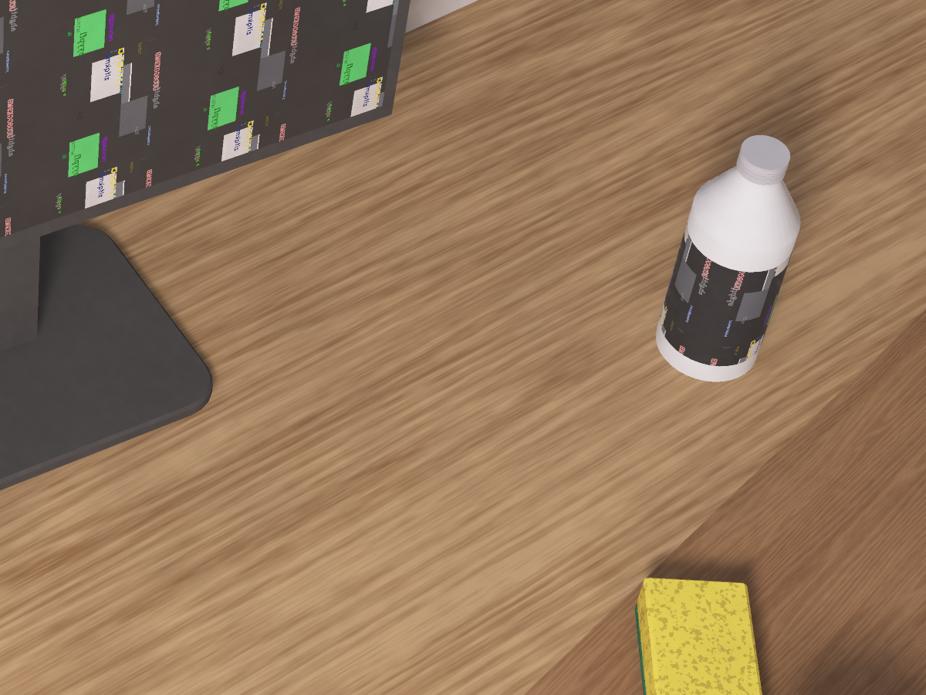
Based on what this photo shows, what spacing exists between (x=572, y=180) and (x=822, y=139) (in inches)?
7.56

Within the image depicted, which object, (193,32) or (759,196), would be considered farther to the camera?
(759,196)

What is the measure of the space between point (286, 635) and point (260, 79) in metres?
0.32

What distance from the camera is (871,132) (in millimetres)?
1857

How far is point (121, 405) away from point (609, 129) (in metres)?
0.43

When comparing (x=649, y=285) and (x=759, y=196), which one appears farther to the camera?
(x=649, y=285)

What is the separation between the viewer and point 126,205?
5.083 ft

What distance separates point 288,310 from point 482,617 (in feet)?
0.85

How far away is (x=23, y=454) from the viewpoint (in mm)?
1542

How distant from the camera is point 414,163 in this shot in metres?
1.77

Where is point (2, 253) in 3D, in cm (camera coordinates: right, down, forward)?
(-26.8, -5.5, 153.1)

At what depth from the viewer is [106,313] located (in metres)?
1.62

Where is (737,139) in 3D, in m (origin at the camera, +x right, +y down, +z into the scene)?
(0.191, -0.145, 1.832)

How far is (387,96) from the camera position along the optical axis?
1.62 m

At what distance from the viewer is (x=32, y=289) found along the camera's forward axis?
61.76 inches

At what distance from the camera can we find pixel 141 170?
60.40 inches

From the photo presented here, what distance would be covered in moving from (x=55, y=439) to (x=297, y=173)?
28.9cm

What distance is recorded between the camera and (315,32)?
1.54 m

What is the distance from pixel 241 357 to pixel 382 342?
0.09 meters

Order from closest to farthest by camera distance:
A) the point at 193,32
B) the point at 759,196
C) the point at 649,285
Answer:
the point at 193,32
the point at 759,196
the point at 649,285

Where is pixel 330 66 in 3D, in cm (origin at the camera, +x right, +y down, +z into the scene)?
(-7.9, -16.7, 156.8)

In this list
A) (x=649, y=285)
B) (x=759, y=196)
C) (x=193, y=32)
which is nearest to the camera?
(x=193, y=32)
